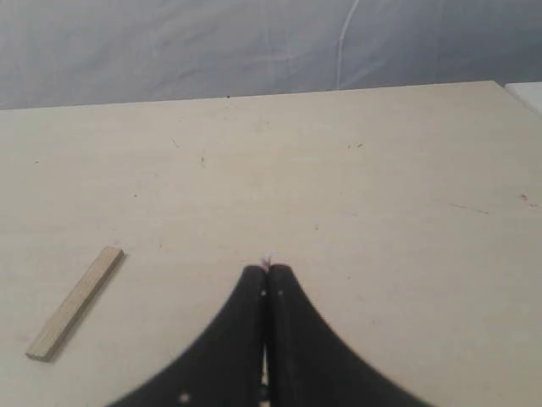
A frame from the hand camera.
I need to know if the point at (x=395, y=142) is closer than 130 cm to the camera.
Yep.
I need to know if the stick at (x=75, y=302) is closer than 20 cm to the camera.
Nope.
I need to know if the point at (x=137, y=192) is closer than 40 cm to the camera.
Nope.
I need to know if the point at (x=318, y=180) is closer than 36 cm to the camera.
Nope.
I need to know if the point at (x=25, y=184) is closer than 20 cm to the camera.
Nope.
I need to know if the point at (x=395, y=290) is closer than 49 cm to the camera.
Yep.
